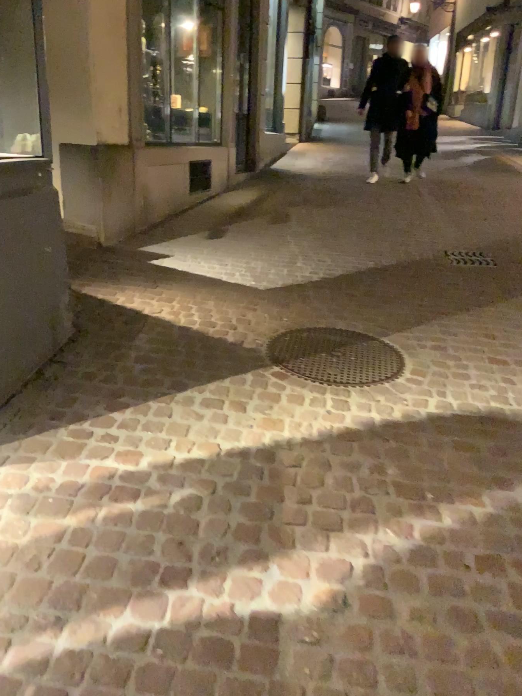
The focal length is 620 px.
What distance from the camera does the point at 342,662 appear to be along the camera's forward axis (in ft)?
4.96

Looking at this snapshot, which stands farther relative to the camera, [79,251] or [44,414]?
[79,251]

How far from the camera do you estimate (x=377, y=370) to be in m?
3.01

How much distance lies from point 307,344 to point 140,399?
1.01 m

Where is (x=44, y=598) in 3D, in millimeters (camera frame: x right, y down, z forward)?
(-576, 665, 1644)

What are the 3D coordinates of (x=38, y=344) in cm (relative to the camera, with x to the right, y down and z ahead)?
(-102, -2, 284)

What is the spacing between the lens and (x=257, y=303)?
149 inches

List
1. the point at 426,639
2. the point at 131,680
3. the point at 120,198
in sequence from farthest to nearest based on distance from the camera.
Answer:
the point at 120,198, the point at 426,639, the point at 131,680

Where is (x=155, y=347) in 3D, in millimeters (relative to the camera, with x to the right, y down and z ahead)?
(-530, -4, 3101)

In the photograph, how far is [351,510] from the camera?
205 centimetres

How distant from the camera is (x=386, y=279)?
436cm

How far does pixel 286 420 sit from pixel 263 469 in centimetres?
36

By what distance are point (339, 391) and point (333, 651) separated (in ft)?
4.57

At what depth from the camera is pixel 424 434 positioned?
2506mm

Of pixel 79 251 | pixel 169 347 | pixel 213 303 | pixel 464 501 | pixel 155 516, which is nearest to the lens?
pixel 155 516

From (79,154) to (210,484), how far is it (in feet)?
11.2

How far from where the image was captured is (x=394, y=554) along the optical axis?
6.11 ft

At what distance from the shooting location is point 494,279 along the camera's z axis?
4432mm

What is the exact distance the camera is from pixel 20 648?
4.92 feet

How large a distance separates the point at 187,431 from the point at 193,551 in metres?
0.65

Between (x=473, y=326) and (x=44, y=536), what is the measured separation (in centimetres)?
265

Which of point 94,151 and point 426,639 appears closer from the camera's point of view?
point 426,639
